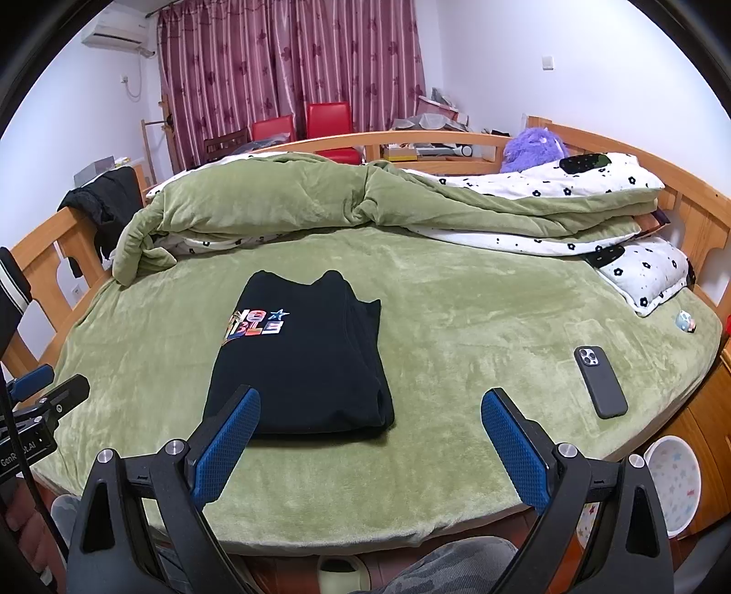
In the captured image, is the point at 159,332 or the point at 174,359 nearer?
the point at 174,359

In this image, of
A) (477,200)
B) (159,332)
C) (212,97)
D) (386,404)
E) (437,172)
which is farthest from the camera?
(212,97)

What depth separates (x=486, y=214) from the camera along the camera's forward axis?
68.5 cm

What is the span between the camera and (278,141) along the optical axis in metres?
1.65

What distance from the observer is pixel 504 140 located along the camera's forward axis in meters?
1.07

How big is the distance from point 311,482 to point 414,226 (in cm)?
67.3

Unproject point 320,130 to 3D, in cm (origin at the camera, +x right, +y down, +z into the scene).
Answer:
(-39.8, -141.9, 185.2)

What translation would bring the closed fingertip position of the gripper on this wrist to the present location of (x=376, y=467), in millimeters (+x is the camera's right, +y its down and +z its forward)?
(5, 149, 172)

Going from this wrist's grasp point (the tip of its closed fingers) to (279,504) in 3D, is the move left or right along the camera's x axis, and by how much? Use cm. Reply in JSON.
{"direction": "left", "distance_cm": 11.0}

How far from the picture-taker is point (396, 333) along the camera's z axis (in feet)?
1.55

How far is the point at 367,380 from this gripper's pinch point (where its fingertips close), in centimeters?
21.7

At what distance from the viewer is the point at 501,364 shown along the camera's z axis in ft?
1.31

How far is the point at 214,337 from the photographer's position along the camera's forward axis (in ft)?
1.61

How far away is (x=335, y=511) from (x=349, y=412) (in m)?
0.12

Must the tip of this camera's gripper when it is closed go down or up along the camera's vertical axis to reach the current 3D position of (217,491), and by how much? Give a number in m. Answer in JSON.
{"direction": "down", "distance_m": 0.021}

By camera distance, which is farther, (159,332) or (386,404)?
(159,332)

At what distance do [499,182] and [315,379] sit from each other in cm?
84.8

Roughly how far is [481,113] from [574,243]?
5.065 ft

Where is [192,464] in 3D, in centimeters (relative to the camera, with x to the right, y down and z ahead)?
(-5.3, 4.5, 6.2)

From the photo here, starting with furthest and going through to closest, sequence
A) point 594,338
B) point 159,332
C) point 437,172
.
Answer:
point 437,172
point 159,332
point 594,338

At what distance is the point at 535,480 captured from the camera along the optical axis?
65 millimetres

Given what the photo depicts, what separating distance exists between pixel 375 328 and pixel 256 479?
30.4cm

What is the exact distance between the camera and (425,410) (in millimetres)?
356

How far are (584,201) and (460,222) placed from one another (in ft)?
1.25

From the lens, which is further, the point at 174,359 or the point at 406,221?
the point at 406,221

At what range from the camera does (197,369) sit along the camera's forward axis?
0.43 meters

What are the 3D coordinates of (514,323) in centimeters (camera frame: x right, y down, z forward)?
(26.1, 2.1, 46.7)
